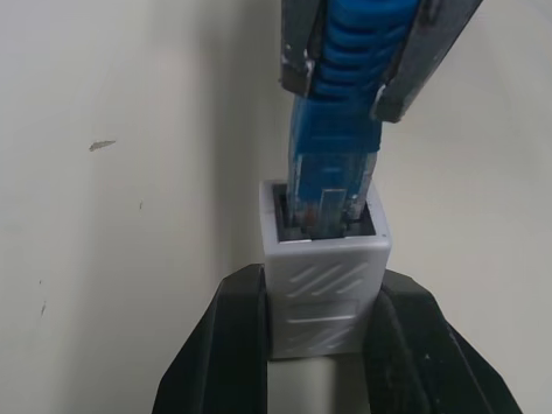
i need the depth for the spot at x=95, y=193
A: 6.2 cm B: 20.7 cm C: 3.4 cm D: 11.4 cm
D

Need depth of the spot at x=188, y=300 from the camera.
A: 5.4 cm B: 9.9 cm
B

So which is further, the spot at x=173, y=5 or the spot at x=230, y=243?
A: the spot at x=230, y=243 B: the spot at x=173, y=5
B

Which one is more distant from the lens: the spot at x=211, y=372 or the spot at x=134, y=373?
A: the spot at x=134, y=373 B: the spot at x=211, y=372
A

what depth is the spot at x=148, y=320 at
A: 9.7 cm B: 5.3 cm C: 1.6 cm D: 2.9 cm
A

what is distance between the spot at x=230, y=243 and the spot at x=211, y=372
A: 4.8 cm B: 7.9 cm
A

